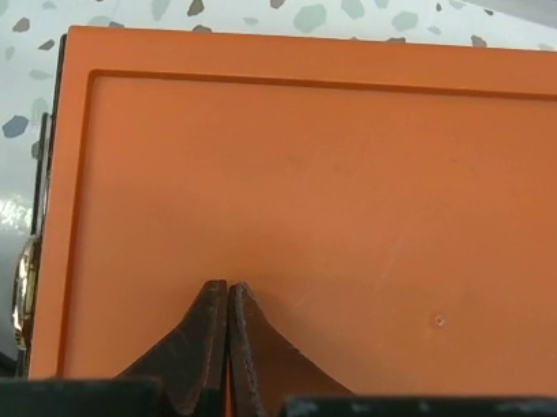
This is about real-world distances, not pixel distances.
How distant is the spot at pixel <79, 256> from the spot at pixel <68, 89>? -> 5 cm.
Give me the range from the camera to the spot at pixel <350, 136>. -> 16 cm.
Answer this for the image: the spot at pixel <346, 7> closer to the camera than the spot at pixel <79, 256>? (yes/no) -> No.
What's the distance from my viewpoint to the spot at pixel <235, 217>? -> 15 cm.
How far off is the spot at pixel <68, 89> from whoever took this picture? -> 15 cm.
The spot at pixel <92, 372> to the spot at pixel <501, 229>, how far? -> 12 cm.
Straight-line distance, the spot at pixel <235, 217> to the spot at pixel <350, 136>? -> 4 cm.
depth of the spot at pixel <92, 372> -> 14 cm.
